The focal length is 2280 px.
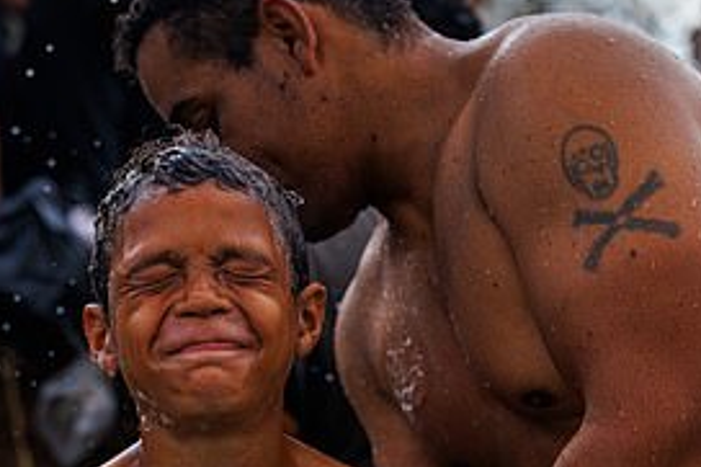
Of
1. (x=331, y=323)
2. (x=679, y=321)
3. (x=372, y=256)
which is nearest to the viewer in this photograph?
(x=679, y=321)

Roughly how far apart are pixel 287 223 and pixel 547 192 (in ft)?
1.09

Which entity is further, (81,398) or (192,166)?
(81,398)

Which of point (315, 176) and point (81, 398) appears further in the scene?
point (81, 398)

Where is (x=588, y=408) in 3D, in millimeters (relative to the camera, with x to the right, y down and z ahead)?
(255, 188, 2446)

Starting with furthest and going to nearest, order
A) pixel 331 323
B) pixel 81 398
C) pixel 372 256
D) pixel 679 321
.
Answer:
pixel 81 398, pixel 331 323, pixel 372 256, pixel 679 321

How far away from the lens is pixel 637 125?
2591mm

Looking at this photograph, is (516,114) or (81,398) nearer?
(516,114)

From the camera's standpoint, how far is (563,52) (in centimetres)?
263

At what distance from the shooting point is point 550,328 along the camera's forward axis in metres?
2.55

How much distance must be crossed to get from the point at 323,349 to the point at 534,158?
6.14 ft

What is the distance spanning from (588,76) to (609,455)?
1.52 ft

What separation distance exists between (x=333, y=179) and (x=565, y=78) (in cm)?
35

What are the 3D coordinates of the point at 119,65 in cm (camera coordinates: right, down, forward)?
(-31, -22, 304)

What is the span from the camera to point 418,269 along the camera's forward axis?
2.92 meters

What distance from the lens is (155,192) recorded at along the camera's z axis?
8.71ft

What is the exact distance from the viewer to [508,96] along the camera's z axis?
8.63 feet

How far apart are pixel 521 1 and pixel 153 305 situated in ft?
31.2

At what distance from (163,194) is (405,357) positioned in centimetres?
52

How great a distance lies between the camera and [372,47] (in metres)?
2.80

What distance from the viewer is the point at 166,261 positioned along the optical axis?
261cm

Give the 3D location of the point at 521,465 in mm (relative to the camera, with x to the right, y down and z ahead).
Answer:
(213, 288, 2824)

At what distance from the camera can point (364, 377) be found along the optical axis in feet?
10.5
